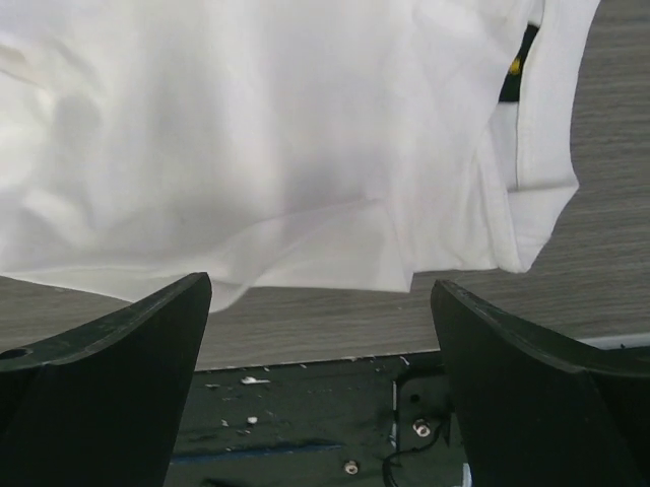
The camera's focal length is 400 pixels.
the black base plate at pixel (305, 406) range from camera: 25.0 centimeters.
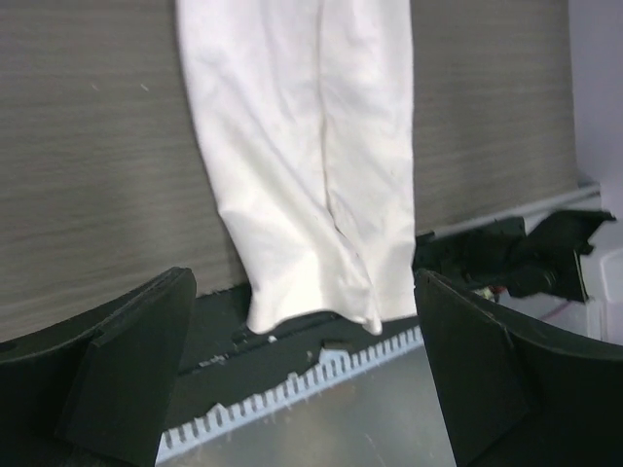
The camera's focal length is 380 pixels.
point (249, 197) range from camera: 33.8 centimeters.
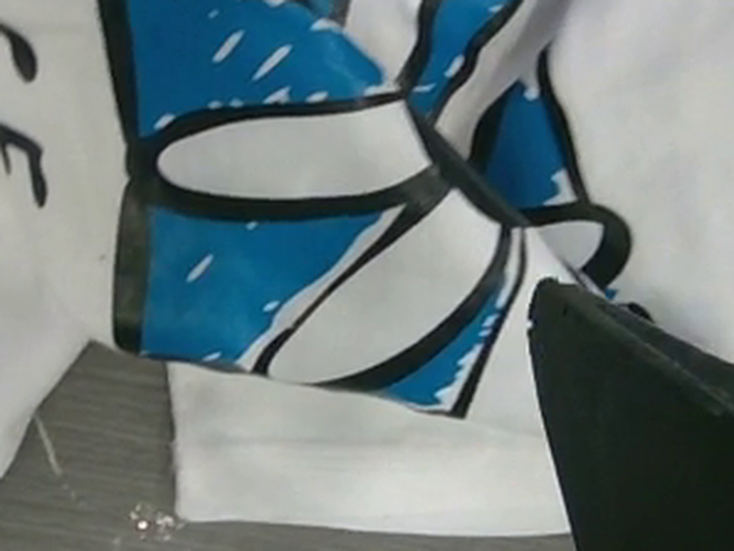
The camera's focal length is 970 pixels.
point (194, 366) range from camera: 26.9 centimeters.
